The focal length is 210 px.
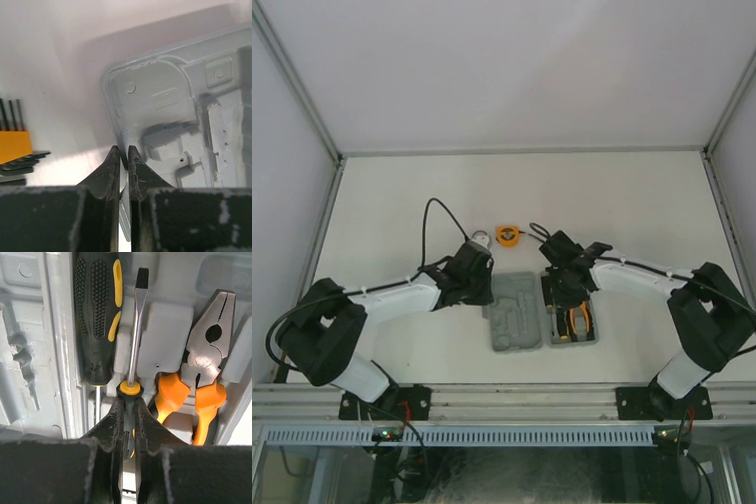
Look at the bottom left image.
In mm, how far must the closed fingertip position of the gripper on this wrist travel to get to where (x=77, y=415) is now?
41

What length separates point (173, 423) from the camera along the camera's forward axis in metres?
0.156

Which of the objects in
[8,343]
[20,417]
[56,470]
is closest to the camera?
[56,470]

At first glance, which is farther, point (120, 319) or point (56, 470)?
point (120, 319)

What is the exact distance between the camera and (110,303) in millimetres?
108

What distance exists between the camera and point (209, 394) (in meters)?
0.132

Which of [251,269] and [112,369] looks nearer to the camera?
[251,269]

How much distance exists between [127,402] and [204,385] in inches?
2.03

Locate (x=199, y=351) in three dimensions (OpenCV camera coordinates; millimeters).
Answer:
(44, -16, 120)

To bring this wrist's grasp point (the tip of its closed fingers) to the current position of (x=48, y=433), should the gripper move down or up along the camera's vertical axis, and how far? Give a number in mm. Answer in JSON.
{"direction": "down", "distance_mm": 39}

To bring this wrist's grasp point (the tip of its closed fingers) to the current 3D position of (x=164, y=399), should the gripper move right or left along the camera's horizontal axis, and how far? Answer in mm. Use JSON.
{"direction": "right", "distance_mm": 23}

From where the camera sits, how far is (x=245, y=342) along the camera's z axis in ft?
0.382

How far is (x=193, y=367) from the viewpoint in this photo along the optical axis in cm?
12.6

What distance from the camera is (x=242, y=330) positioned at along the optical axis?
11.4 cm

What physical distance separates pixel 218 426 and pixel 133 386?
7.2 centimetres

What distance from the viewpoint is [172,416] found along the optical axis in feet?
0.515

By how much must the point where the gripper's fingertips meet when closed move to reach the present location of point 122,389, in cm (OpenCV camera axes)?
(-0.5, -0.9, -1.3)

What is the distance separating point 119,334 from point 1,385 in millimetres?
106

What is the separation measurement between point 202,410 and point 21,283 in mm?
140

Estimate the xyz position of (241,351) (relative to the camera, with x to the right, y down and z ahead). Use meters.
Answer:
(0.069, -0.015, 0.119)

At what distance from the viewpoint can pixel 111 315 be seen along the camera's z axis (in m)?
0.112

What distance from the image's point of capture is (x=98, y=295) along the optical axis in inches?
4.11

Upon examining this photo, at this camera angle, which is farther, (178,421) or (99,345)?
(178,421)

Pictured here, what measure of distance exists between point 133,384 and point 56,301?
6.6 cm

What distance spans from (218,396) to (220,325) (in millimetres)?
46

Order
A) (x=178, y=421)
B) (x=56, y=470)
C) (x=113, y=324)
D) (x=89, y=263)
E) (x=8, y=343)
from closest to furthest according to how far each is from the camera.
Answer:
(x=56, y=470) < (x=89, y=263) < (x=113, y=324) < (x=8, y=343) < (x=178, y=421)

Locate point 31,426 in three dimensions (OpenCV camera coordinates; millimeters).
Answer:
(-90, 46, 198)
